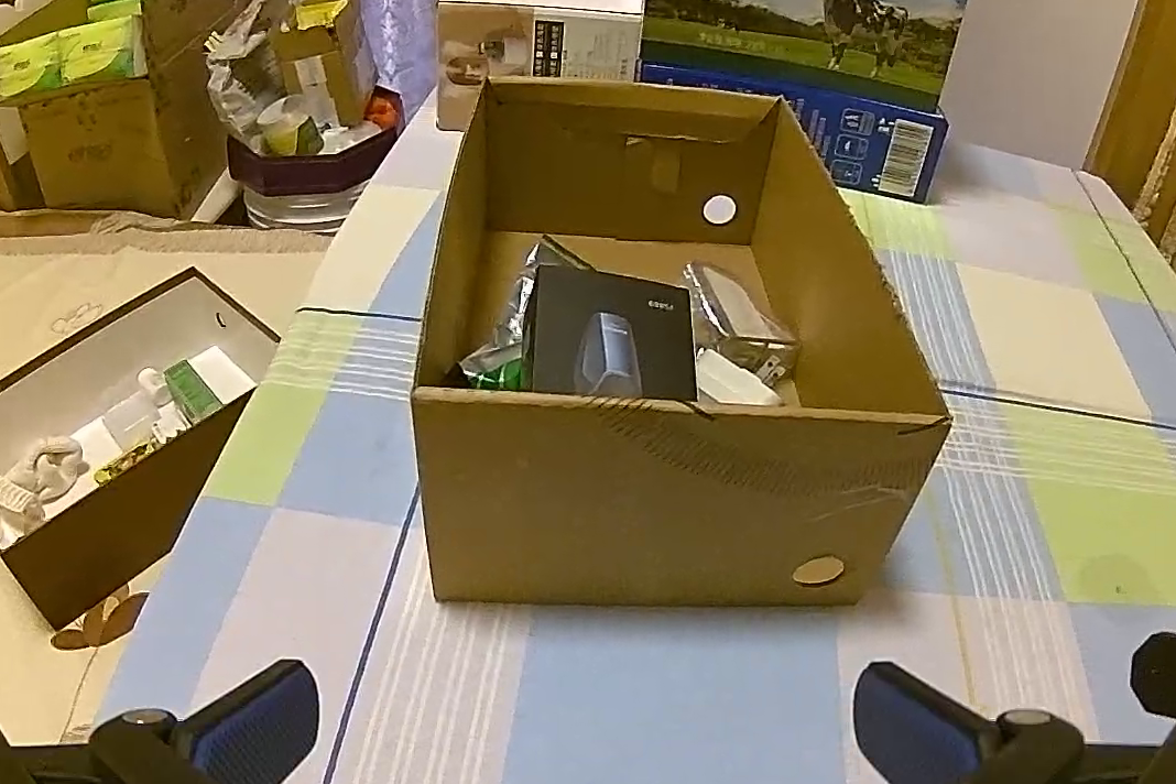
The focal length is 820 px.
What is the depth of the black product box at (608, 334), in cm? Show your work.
Real size ≈ 8.0 cm
Opposite edges: (524, 325), (693, 344)
Size in pixels = √((693 - 524)² + (344 - 325)²) = 170 px
Depth = focal length × real size / size in pixels = 820 × 8.0 / 170 = 38.6 cm
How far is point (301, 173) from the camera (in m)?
1.153
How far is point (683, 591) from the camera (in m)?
0.376
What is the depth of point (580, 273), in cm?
39.2
